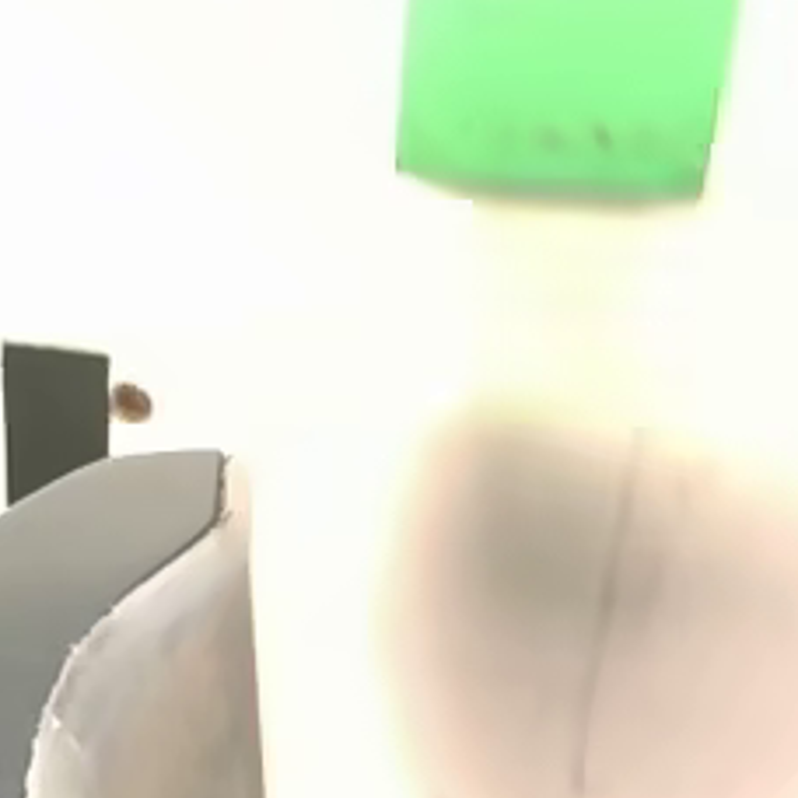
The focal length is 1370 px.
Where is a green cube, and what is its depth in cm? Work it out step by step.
Location: (572, 15)
Edges: (411, 2), (732, 29)
Size in pixels = sqrt((732 - 411)^2 + (29 - 2)^2) = 322 px
Physical size ≈ 3.9 cm
Distance from the camera = focal length * physical size / size in pixels = 1370 * 3.9 / 322 = 16.6 cm
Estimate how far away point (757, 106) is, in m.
0.204
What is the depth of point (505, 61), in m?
0.170
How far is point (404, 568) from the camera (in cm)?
24.8
